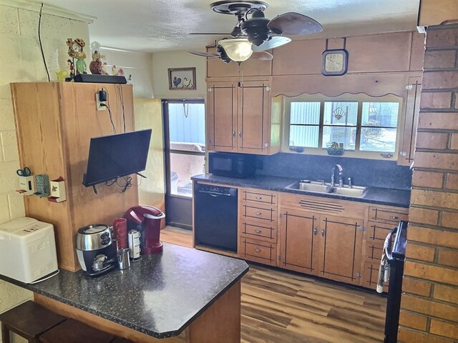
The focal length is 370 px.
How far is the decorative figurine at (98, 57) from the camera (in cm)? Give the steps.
Edges: (94, 41), (98, 74)
Actual size ≈ 22.8 cm
Size in pixels = √((98 − 94)² + (74 − 41)²) = 33 px
Depth = focal length × actual size ÷ size in pixels = 370 × 22.8 ÷ 33 = 255.6 cm
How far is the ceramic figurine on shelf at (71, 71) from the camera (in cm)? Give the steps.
Edges: (70, 59), (68, 81)
Actual size ≈ 14.7 cm
Size in pixels = √((70 − 68)² + (81 − 59)²) = 22 px
Depth = focal length × actual size ÷ size in pixels = 370 × 14.7 ÷ 22 = 247.2 cm
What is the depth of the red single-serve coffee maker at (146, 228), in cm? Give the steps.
Edges: (144, 205), (144, 254)
Actual size ≈ 34.2 cm
Size in pixels = 254 − 205 = 49 px
Depth = focal length × actual size ÷ size in pixels = 370 × 34.2 ÷ 49 = 258.2 cm
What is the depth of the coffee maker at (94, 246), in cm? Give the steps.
Edges: (96, 223), (96, 275)
Actual size ≈ 31.7 cm
Size in pixels = 275 − 223 = 52 px
Depth = focal length × actual size ÷ size in pixels = 370 × 31.7 ÷ 52 = 225.6 cm
